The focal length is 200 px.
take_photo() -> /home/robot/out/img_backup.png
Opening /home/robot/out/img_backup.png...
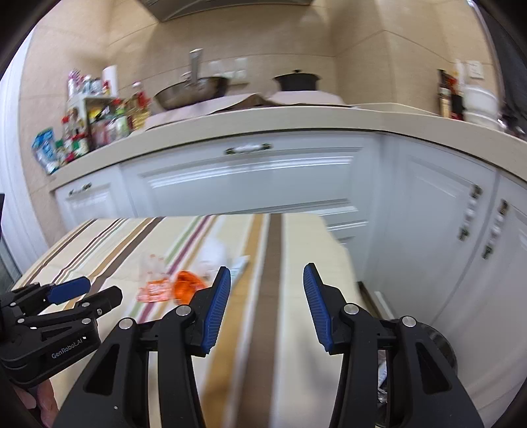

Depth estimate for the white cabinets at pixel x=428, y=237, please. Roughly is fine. about 40 centimeters
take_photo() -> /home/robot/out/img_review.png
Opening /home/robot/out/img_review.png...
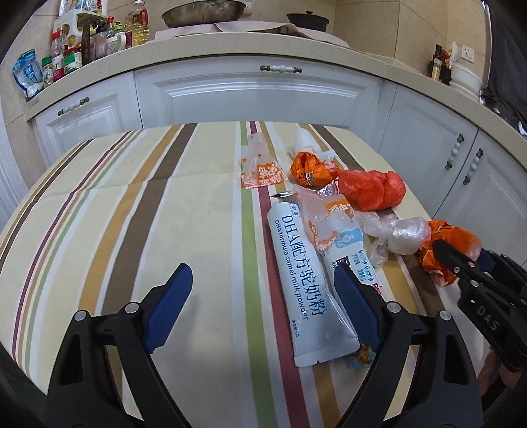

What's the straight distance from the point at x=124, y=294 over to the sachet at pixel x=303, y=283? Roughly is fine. about 15 centimeters
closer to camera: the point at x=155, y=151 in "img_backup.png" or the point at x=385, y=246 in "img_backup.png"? the point at x=155, y=151 in "img_backup.png"
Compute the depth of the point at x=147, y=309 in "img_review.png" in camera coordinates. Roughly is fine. about 7 centimeters
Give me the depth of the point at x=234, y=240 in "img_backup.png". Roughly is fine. about 34 centimeters
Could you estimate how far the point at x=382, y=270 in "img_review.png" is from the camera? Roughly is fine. about 17 centimeters
